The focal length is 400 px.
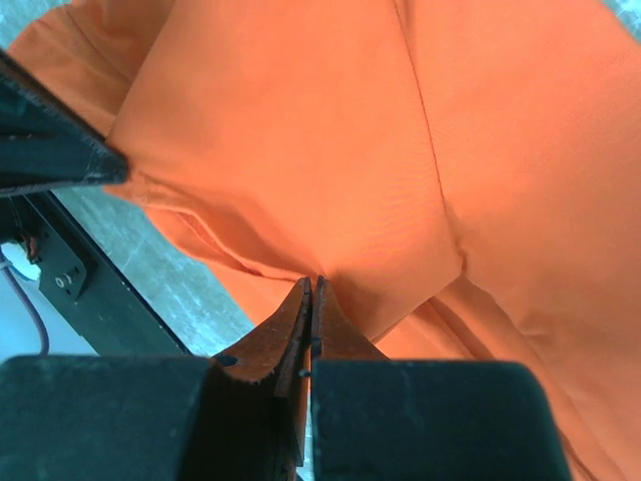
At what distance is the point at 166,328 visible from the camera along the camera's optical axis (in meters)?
0.319

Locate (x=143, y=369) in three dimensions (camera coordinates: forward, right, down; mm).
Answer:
(33, -16, 11)

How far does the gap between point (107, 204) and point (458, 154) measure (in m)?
0.256

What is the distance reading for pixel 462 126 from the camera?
14.6 cm

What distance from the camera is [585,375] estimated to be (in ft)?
0.533

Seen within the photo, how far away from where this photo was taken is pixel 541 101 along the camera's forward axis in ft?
0.436

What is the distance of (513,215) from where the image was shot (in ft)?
0.489

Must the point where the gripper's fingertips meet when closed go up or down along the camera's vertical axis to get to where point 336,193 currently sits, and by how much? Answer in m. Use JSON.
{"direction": "up", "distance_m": 0.037}

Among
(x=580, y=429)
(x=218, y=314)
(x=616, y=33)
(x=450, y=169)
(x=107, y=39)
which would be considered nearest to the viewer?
(x=616, y=33)

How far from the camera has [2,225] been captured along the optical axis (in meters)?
0.323

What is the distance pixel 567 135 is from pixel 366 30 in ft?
0.267

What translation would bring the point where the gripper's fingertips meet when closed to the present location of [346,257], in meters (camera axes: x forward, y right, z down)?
(0.007, 0.012, -0.011)

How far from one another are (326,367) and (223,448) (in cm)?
1.7

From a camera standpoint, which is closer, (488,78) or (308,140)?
(488,78)

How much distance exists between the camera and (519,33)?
12.8 centimetres

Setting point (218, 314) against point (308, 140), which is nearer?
point (308, 140)

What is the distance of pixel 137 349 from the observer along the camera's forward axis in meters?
0.348

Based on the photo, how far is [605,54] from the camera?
0.121 meters

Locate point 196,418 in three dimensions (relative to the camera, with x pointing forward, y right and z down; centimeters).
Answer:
(3.3, -1.1, 1.5)

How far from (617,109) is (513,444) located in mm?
136

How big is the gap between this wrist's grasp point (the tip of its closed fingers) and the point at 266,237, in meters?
0.041

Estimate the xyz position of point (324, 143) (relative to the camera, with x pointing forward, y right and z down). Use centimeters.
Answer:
(16.7, -0.2, -4.0)

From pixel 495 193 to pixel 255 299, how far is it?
15.2 centimetres

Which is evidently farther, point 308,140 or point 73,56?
point 73,56

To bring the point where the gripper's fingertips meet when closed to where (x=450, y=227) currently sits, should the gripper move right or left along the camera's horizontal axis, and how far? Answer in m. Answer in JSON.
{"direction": "right", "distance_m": 0.055}

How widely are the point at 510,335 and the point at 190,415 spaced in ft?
0.562

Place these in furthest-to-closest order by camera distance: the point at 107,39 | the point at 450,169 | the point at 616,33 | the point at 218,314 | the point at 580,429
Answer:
the point at 218,314 > the point at 107,39 > the point at 580,429 > the point at 450,169 > the point at 616,33
